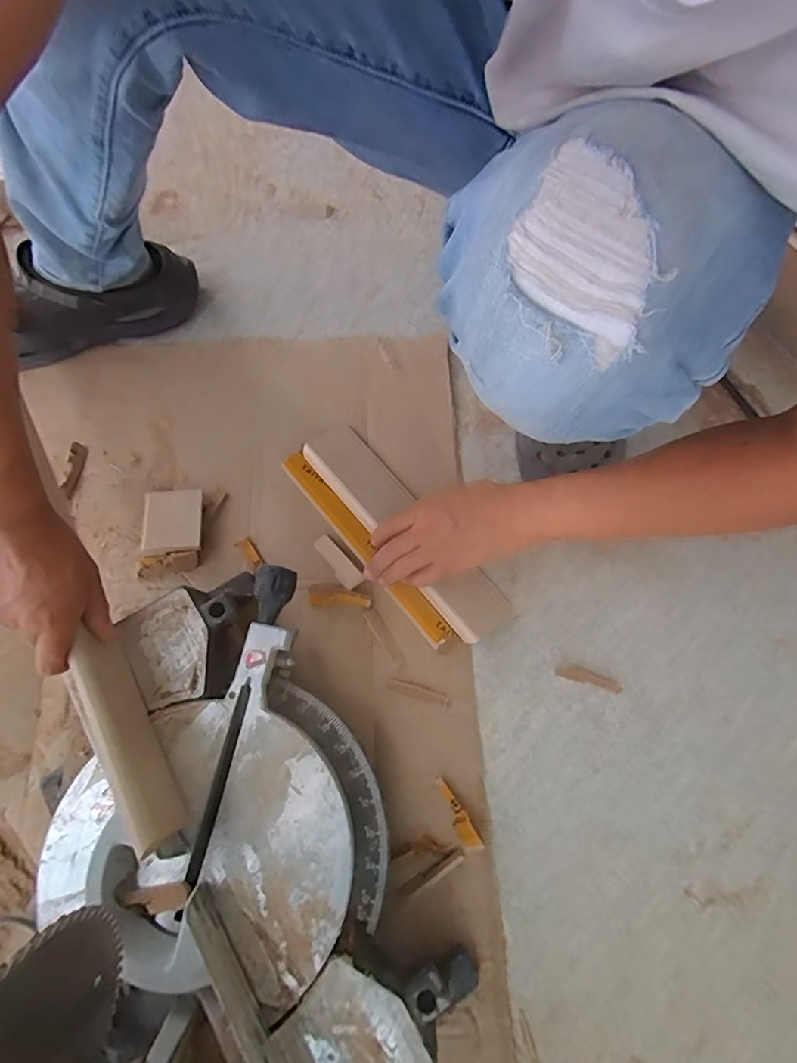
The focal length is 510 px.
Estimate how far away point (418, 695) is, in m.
0.550
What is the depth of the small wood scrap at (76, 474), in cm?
61.9
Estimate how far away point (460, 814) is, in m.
0.503
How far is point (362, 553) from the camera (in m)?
0.576
